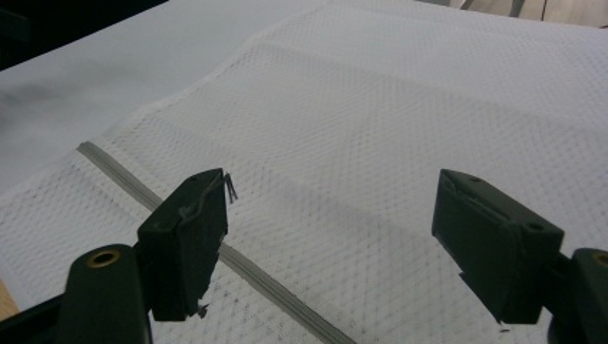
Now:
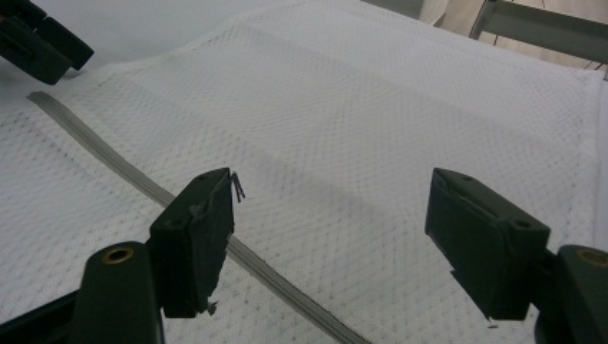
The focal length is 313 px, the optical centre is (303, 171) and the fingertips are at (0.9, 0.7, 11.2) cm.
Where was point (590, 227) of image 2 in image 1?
out of view
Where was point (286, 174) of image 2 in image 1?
[312, 200]
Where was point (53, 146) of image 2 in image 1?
[101, 194]
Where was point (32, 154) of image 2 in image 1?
[85, 202]
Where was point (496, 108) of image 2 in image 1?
[542, 96]
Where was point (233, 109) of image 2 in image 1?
[257, 136]
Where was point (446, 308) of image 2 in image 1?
[475, 331]
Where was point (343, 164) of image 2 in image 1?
[370, 182]
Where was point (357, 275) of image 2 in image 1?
[389, 306]
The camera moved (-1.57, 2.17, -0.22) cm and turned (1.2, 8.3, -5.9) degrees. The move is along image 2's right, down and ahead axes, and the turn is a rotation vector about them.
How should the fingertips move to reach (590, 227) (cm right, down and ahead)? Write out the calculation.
Match in image 1: out of view, so can't triangulate
Estimated depth ≈ 21.0 cm
Right of the camera ≈ 19.4 cm
Down from the camera ≈ 3.8 cm
Offset = (right, down, depth) − fingertips = (19.4, 3.8, 21.0) − (0.9, 0.7, 11.2) = (18.5, 3.1, 9.8) cm
Would closing now pinch that exact spot? no
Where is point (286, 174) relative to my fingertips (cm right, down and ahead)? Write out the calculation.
Match in image 1: (312, 200)
Lens distortion: small
Without the rotation = (312, 200) rotated by (-1.2, -8.3, 5.9) degrees = (263, 205)
Parallax in y = 205 − 174 = 31 px
Pixels from centre = 205 − 171 = 34 px
Depth = (focal length × move down − pixels from centre × move ahead) ÷ parallax = (313 × 2.17 − 34 × (-0.22)) ÷ 31 = (679.21 − (-7.48)) ÷ 31 = 686.69 ÷ 31 = 22.2 cm
Right of the camera = (x − centre x) × depth ÷ focal length = (286 − 303) × 22.2 ÷ 313 = -1.2 cm
Down from the camera = (y − centre y) × depth ÷ focal length = (174 − 171) × 22.2 ÷ 313 = 0.2 cm
Offset = (right, down, depth) − fingertips = (-1.2, 0.2, 22.2) − (0.9, 0.7, 11.2) = (-2.1, -0.5, 11.0) cm
Would closing now pinch that exact spot? no
